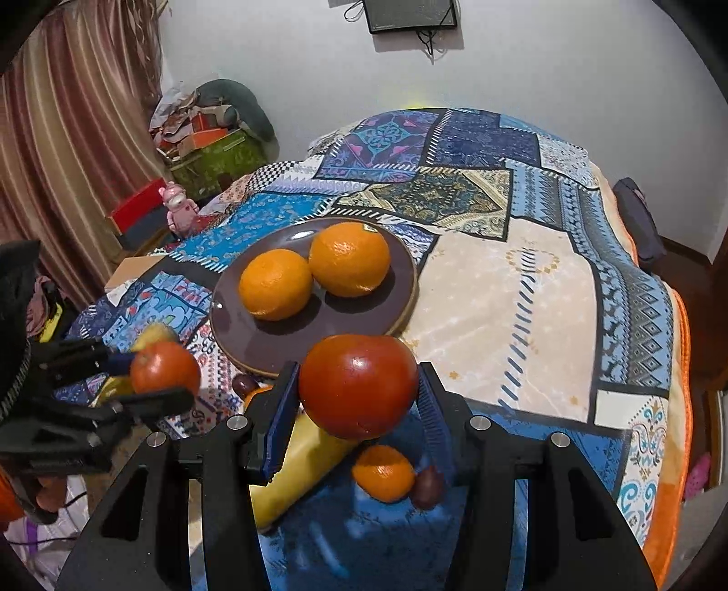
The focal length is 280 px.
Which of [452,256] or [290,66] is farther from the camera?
[290,66]

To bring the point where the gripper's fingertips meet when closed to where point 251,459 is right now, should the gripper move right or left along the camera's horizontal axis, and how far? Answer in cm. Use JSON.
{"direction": "left", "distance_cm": 2.9}

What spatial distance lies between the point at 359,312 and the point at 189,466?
0.605 ft

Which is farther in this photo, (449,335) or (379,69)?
(379,69)

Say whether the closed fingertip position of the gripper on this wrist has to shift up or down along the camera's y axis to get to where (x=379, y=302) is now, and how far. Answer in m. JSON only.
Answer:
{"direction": "up", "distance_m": 0.037}

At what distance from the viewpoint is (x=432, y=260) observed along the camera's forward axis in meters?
0.264

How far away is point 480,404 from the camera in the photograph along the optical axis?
162 mm

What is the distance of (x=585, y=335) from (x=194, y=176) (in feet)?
5.661

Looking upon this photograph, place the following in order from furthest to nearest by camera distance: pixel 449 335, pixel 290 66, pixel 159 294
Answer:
pixel 290 66, pixel 159 294, pixel 449 335

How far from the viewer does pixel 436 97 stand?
1021 mm

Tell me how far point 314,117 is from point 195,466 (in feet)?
5.394

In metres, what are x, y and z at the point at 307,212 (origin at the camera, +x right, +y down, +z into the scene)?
(-0.070, -0.132, 0.393)

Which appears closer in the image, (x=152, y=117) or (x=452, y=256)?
(x=452, y=256)

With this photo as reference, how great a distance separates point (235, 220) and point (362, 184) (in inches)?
8.94

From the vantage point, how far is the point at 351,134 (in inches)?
20.59

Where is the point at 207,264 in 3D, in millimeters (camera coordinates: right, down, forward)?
(-195, -50, 330)

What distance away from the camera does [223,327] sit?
0.753ft

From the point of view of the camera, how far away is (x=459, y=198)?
0.377m

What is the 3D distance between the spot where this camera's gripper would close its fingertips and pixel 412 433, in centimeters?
6.5

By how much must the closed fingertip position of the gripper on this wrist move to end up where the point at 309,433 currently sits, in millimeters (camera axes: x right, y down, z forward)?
(-28, 38, 17)

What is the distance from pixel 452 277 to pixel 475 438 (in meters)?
0.188

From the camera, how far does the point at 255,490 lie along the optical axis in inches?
4.71

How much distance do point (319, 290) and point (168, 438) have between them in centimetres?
20.4

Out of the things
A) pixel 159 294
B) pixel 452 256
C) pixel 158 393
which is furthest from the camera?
pixel 159 294

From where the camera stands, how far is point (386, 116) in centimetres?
53.4

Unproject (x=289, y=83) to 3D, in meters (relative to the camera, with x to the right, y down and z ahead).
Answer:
(-0.363, -1.194, 1.165)

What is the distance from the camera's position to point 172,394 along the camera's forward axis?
123 millimetres
